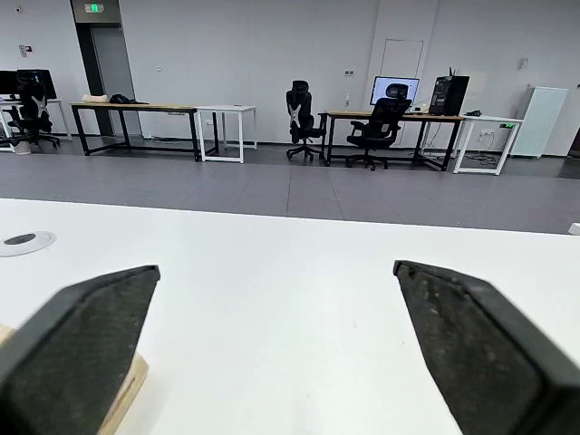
Relative to the camera, the surface at (22, 322) sits at a depth of 9 in.
Measured from the camera, the surface at (206, 311) is 10 in away.
Along the camera's viewing axis, the surface at (484, 232) is 16 in out.
Ranking the surface at (333, 360) and the surface at (20, 256) by depth, the farther comes out as the surface at (20, 256).
